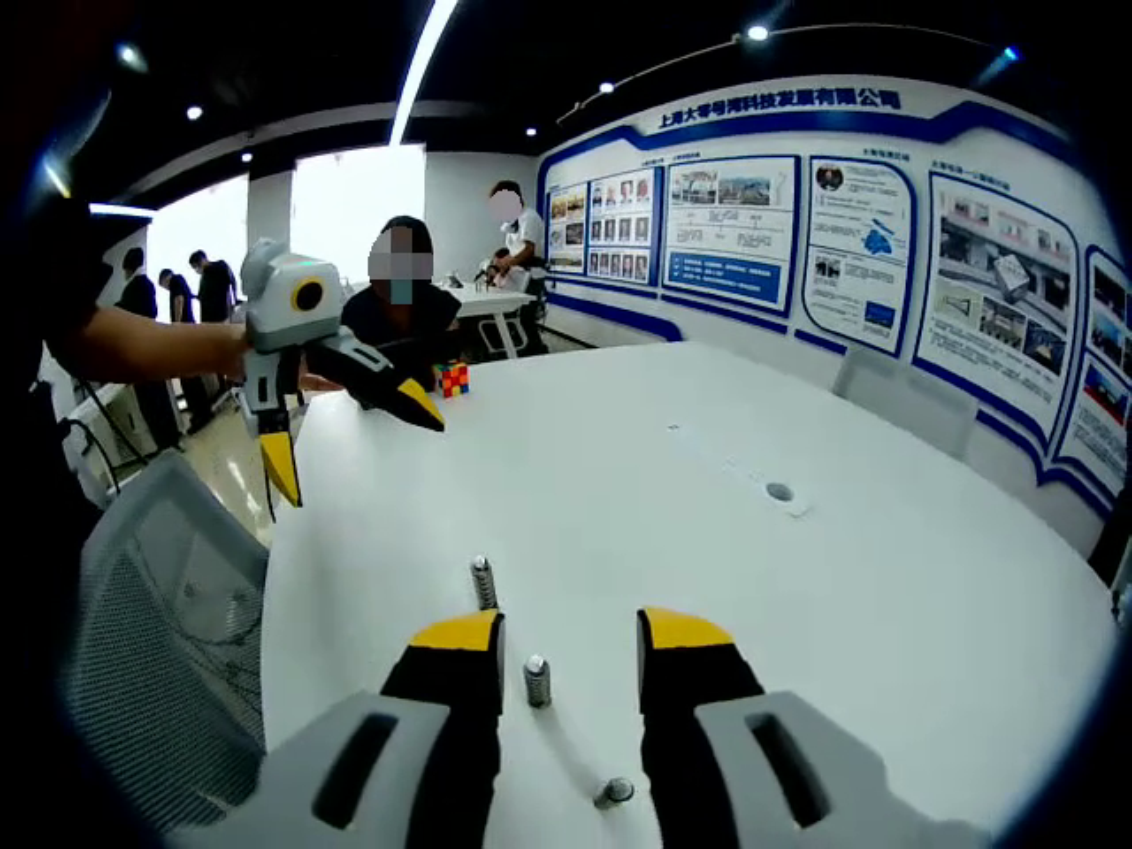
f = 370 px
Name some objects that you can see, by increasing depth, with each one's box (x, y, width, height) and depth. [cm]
1. small metal cylinder: [524, 654, 28, 54]; 17.9 cm
2. small metal cylinder: [470, 555, 29, 55]; 25.4 cm
3. colorful puzzle cube: [435, 363, 34, 35]; 67.5 cm
4. wall poster board: [663, 156, 136, 159]; 204.6 cm
5. gray mesh chair: [478, 311, 49, 45]; 251.7 cm
6. wall poster board: [585, 168, 71, 117]; 296.6 cm
7. wall poster board: [547, 184, 40, 90]; 367.6 cm

